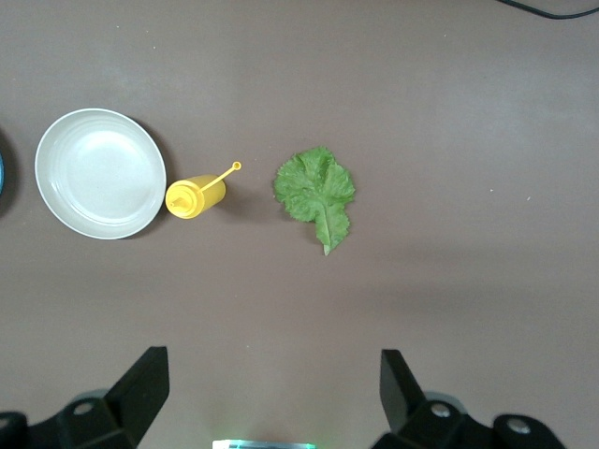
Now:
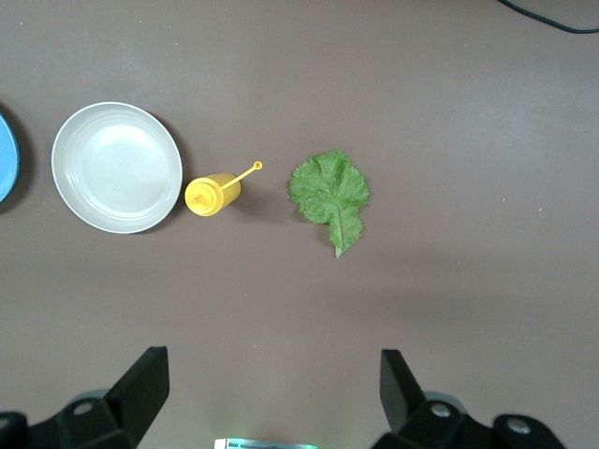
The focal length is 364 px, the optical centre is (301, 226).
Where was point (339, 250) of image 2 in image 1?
[327, 247]
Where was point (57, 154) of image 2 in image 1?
[40, 163]
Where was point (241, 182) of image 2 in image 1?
[225, 183]
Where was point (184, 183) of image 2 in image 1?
[167, 187]
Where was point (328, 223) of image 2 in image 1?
[314, 220]
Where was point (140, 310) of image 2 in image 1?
[132, 315]
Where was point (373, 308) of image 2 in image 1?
[365, 304]
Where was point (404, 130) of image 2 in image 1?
[387, 124]
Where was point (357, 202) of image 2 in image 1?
[343, 198]
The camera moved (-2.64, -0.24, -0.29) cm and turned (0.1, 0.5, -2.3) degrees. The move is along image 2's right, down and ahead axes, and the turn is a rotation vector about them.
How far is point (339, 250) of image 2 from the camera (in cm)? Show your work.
Match in image 1: (327, 247)
Lens distortion: small
Corrected for the turn = (327, 247) rotated by (-0.1, -0.5, 2.3) degrees = (323, 249)
Disparity in x = 323 − 339 = -16 px
Pixels from centre = 323 − 301 = 22 px
Depth = (focal length × move right − pixels from centre × move ahead) ÷ disparity = (364 × (-2.64) − 22 × (-0.29)) ÷ (-16) = (-960.96 − (-6.38)) ÷ (-16) = -954.58 ÷ (-16) = 59.7 cm
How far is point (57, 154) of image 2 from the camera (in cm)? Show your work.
Match in image 1: (40, 163)
Lens distortion: small
Corrected for the turn = (40, 163) rotated by (-0.1, -0.5, 2.3) degrees = (38, 153)
Disparity in x = 38 − 57 = -19 px
Pixels from centre = 38 − 301 = -263 px
Depth = (focal length × move right − pixels from centre × move ahead) ÷ disparity = (364 × (-2.64) − (-263) × (-0.29)) ÷ (-19) = (-960.96 − 76.27) ÷ (-19) = -1037.23 ÷ (-19) = 54.6 cm
